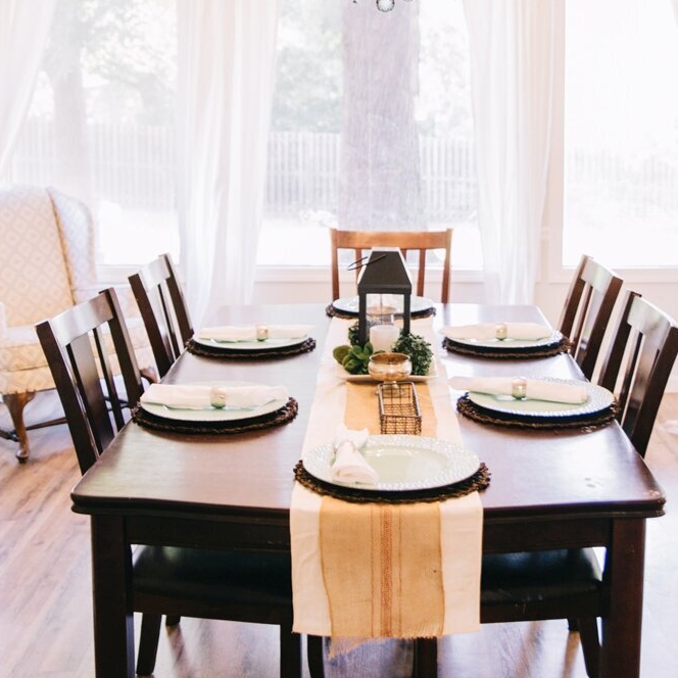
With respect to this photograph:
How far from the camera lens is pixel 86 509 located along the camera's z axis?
2.07 metres

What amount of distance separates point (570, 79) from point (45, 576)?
3.52m

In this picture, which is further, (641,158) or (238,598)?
(641,158)

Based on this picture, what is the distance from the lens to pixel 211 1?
17.5 ft

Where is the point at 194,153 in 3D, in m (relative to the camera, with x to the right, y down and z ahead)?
(-0.69, -0.89, 5.46)

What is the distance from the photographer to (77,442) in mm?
2486

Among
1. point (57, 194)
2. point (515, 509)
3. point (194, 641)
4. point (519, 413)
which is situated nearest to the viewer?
point (515, 509)

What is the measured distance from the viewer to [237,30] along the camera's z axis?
211 inches

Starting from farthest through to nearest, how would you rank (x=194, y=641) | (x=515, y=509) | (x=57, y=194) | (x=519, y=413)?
1. (x=57, y=194)
2. (x=194, y=641)
3. (x=519, y=413)
4. (x=515, y=509)

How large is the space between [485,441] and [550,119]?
3.47 m

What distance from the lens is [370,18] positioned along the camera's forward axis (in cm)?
549

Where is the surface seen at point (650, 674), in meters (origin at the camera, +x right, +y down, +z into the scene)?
(0.78, 0.84, 2.88)

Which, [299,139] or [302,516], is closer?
[302,516]

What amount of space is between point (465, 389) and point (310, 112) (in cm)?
318

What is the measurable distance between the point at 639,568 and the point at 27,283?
3.70 metres

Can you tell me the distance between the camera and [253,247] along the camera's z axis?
553 cm

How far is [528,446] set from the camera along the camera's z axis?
2.32m

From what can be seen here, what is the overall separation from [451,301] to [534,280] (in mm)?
473

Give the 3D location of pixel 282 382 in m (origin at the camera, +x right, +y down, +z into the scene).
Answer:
(-0.14, 0.11, 2.91)

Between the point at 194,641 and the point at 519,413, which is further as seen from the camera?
the point at 194,641

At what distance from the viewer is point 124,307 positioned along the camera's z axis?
516 cm

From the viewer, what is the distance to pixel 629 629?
6.93 ft

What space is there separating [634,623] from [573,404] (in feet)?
1.91
